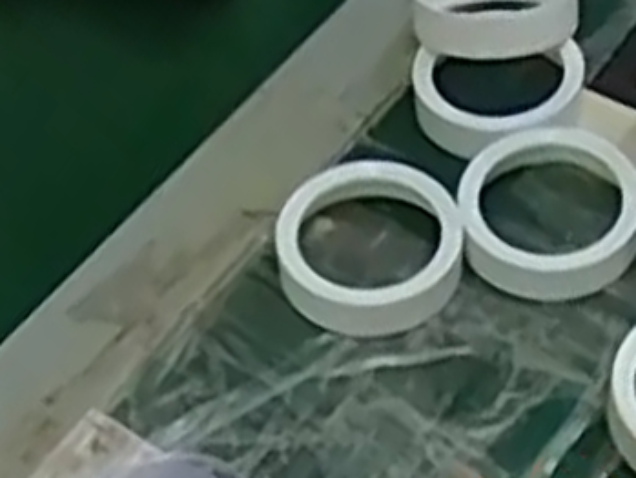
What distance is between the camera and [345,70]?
1.444ft

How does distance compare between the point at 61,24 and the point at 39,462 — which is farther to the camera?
the point at 61,24

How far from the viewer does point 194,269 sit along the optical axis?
1.320ft

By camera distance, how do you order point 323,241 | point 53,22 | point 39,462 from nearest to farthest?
point 39,462
point 323,241
point 53,22

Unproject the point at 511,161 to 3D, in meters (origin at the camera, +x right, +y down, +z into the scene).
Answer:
(0.058, -0.023, 0.405)

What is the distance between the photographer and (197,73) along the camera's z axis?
0.52m

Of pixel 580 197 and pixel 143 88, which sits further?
pixel 143 88

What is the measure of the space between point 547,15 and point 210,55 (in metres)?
0.15

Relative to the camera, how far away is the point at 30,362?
38.7 cm

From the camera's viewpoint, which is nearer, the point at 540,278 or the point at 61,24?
the point at 540,278

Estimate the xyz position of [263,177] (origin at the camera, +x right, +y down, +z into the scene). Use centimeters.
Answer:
(-1.7, -1.9, 42.0)

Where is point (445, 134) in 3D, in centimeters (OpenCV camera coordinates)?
(4.0, -3.3, 42.0)

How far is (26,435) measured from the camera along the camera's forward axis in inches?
14.67

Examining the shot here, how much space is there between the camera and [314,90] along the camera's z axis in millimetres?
439

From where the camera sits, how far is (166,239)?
410 mm

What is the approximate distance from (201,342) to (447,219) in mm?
79

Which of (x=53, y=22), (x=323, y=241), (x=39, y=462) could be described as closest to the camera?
(x=39, y=462)

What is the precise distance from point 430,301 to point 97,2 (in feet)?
0.65

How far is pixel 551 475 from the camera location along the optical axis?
34.8 centimetres

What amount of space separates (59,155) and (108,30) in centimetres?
5.1

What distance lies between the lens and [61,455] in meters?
0.37

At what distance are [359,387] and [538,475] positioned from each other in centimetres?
5.5

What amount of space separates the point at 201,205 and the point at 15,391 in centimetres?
8.0
